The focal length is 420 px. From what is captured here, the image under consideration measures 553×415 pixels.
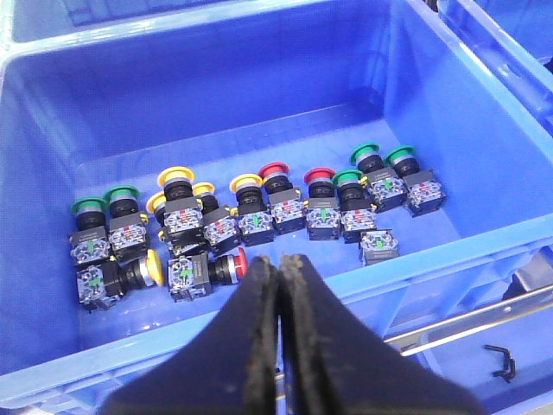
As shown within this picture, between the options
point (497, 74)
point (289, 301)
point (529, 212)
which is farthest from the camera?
point (497, 74)

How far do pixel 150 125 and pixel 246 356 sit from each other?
47.7 cm

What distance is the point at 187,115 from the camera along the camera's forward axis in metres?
0.514

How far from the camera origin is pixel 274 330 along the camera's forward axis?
0.310 feet

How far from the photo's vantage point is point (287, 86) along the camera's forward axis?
1.726ft

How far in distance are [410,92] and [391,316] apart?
26.3cm

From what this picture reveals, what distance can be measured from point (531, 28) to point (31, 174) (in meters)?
0.587

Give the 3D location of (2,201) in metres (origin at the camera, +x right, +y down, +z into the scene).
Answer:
(-0.207, 0.009, 0.324)

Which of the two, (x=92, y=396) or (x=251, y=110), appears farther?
(x=251, y=110)

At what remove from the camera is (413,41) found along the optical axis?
45.4cm

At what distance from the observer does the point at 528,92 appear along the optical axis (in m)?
0.385

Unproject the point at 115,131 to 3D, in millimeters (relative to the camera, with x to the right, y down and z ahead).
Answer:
(-189, -68, 500)

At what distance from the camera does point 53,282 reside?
1.227 feet

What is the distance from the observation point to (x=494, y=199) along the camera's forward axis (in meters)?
0.390

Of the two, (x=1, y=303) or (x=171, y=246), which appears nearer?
(x=1, y=303)

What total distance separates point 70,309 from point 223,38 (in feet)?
0.994

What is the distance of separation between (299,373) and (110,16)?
0.690 meters

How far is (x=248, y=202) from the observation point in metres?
0.459

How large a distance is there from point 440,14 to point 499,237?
0.285 m

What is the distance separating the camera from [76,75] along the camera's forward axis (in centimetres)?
43.1

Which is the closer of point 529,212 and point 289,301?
point 289,301

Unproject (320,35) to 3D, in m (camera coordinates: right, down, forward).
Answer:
(0.048, -0.174, 0.482)

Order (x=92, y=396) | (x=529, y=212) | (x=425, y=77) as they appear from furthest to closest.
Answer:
1. (x=425, y=77)
2. (x=529, y=212)
3. (x=92, y=396)
